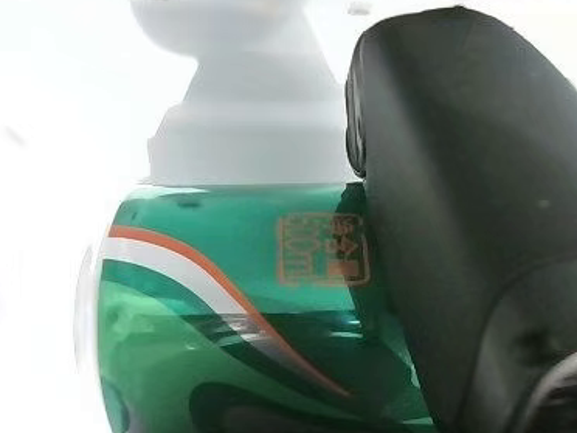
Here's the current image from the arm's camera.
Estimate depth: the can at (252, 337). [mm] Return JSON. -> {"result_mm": 73}
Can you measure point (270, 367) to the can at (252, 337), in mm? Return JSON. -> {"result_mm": 6}
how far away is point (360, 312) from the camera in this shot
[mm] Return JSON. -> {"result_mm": 72}
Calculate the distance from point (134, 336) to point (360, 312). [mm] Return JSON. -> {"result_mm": 36}
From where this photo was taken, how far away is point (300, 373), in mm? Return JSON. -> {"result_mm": 73}
